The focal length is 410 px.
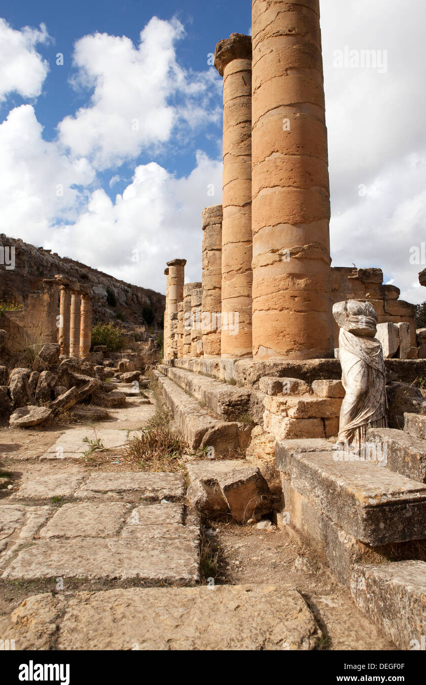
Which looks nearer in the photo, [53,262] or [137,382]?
[137,382]

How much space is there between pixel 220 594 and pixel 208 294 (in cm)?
926

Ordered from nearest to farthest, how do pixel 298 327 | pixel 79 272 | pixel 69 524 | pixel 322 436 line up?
pixel 69 524 < pixel 322 436 < pixel 298 327 < pixel 79 272

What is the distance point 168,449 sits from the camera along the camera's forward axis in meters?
4.74

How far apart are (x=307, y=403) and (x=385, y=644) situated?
2181 millimetres

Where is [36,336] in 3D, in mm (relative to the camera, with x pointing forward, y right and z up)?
(9549, -4096, 140)

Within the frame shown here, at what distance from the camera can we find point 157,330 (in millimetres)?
40552

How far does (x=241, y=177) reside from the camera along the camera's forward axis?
7996 millimetres

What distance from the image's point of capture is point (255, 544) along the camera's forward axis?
2.98m

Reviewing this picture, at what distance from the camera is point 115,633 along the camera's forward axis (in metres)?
1.77

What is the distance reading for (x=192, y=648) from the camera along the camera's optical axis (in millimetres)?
1688

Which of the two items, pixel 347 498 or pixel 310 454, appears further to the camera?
pixel 310 454

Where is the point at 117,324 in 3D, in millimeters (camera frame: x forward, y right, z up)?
(37637, -8696, 1653)

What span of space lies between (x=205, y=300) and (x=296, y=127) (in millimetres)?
6326

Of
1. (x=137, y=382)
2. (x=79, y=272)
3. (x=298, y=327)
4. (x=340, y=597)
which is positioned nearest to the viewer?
(x=340, y=597)

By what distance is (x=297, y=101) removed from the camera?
16.5 ft

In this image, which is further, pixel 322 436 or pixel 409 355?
pixel 409 355

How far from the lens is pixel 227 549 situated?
287cm

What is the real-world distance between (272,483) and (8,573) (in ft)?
6.98

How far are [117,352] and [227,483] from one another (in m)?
24.2

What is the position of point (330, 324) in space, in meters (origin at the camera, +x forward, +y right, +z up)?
(5.05, 1.43, 0.22)

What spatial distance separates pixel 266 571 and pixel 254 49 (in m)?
6.04

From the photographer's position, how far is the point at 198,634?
178cm
